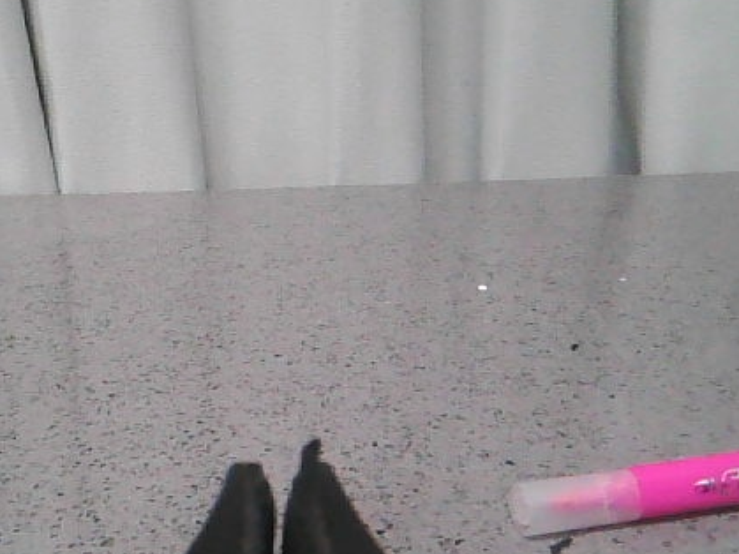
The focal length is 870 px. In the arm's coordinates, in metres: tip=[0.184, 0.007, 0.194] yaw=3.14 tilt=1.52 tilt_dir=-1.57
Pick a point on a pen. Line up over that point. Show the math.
Pen: at (701, 482)
Going straight down, the gripper lands: below the picture
Gap right in the picture ≈ 0.121 m
Gap up in the picture ≈ 0.122 m
Picture right, in the arm's axes = (cos(yaw), sin(yaw)) = (cos(3.14), sin(3.14)) = (-1.000, 0.002)
Picture up, in the arm's axes = (-sin(yaw), cos(yaw)) = (-0.002, -1.000)
Move = gap right * picture right + gap up * picture up = 0.121 * (-1.000, 0.002) + 0.122 * (-0.002, -1.000) = (-0.121, -0.122) m
Target = tip + move = (0.184, 0.007) + (-0.121, -0.122) = (0.063, -0.115) m
Distance to move = sqrt((-0.121)^2 + (-0.122)^2) = 0.172 m
Lined up already (within 0.02 m)? 0.172 >= 0.02, so no
